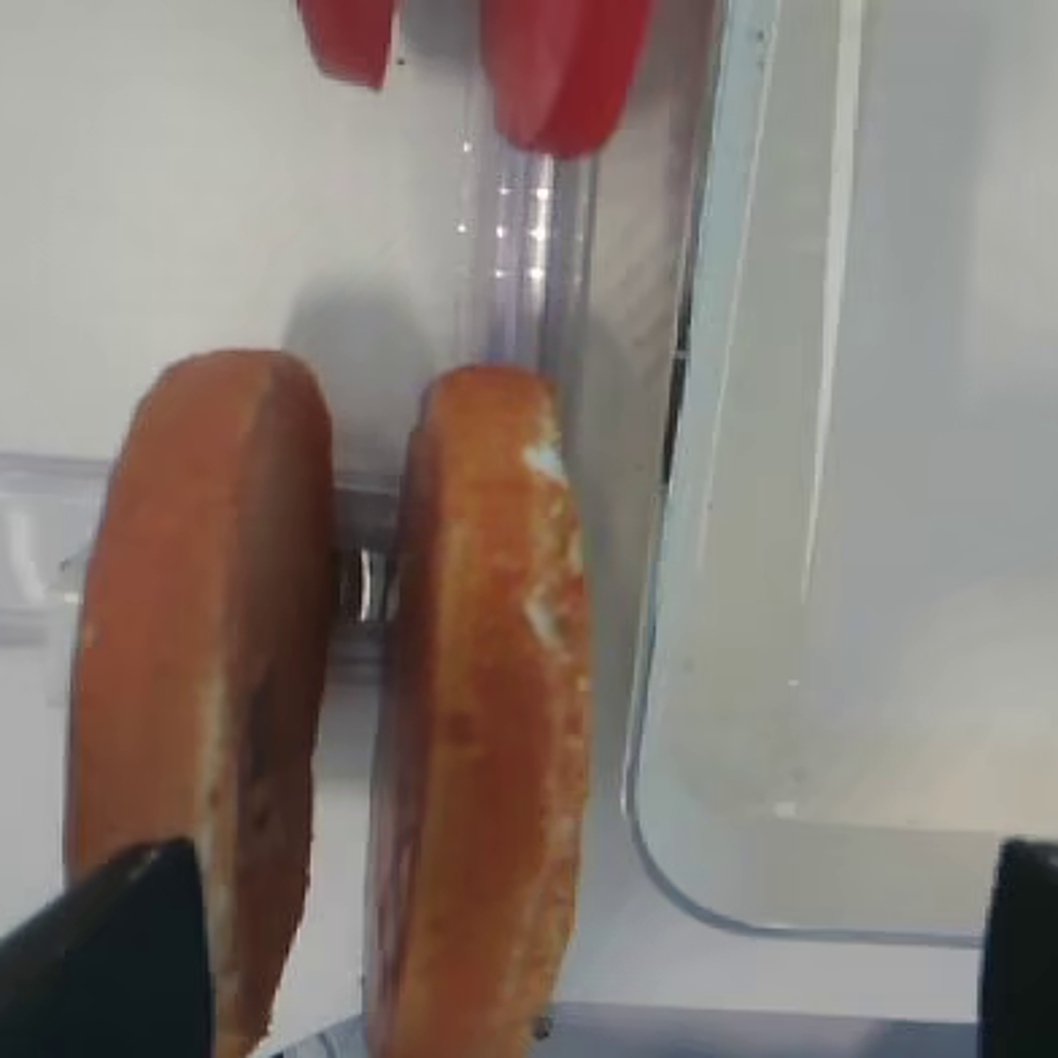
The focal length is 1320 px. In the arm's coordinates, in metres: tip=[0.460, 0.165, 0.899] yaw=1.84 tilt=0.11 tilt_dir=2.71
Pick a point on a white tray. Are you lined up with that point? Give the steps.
White tray: pixel (1053, 541)
Going straight down, the gripper lands at: (579, 787)
Offset right in the picture: about 0.093 m
Offset up in the picture: about 0.000 m
Picture right, in the arm's axes = (cos(yaw), sin(yaw)) = (cos(1.84), sin(1.84)) = (-0.266, 0.964)
Picture up, in the arm's axes = (-sin(yaw), cos(yaw)) = (-0.964, -0.266)
Move = offset right * picture right + offset up * picture up = 0.093 * (-0.266, 0.964) + 0.000 * (-0.964, -0.266) = (-0.025, 0.090) m
Goal = tip + move = (0.460, 0.165) + (-0.025, 0.090) = (0.435, 0.255) m
Length of the move = sqrt((-0.025)^2 + 0.090^2) = 0.093 m
Lined up (within 0.02 m)? 0.093 >= 0.02, so no
